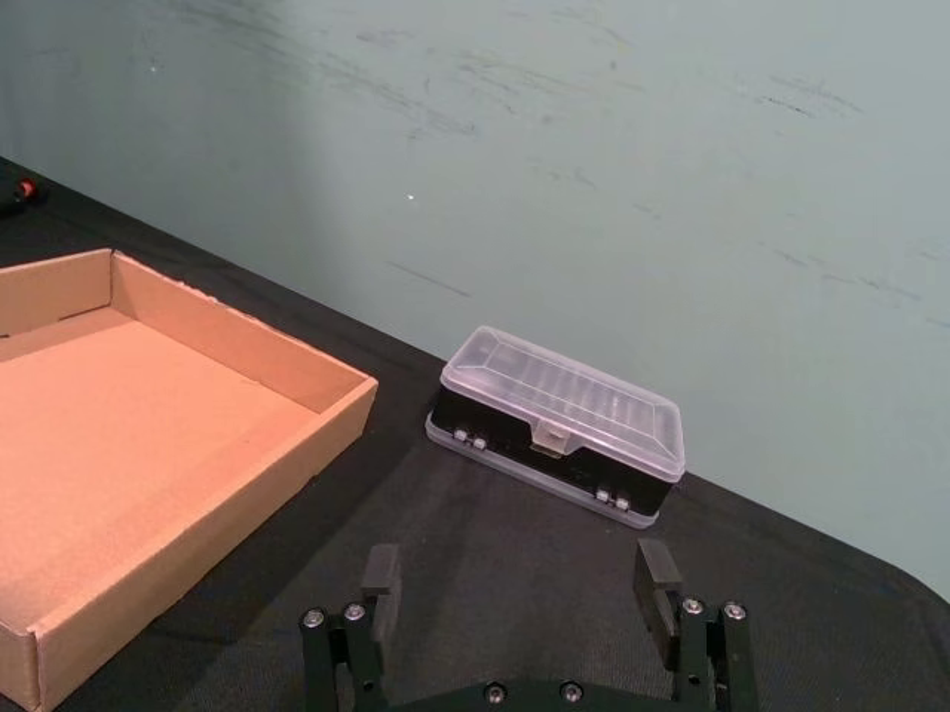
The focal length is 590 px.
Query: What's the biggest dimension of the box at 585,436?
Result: 152 millimeters
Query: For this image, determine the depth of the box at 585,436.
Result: 344 millimeters
